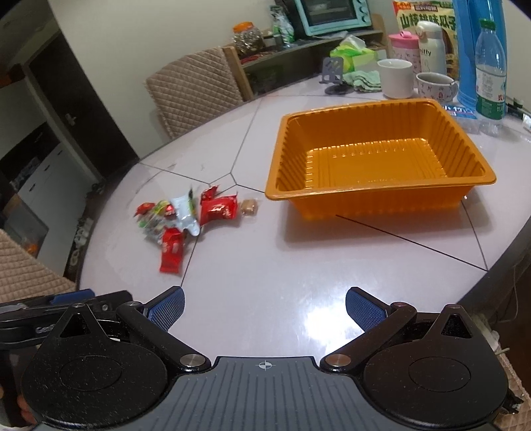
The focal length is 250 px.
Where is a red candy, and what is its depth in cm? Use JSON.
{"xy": [172, 238], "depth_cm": 33.6}
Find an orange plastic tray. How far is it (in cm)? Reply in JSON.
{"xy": [393, 156], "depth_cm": 34.4}
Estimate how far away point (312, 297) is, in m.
0.255
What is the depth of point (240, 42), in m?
1.042
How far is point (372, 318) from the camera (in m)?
0.099
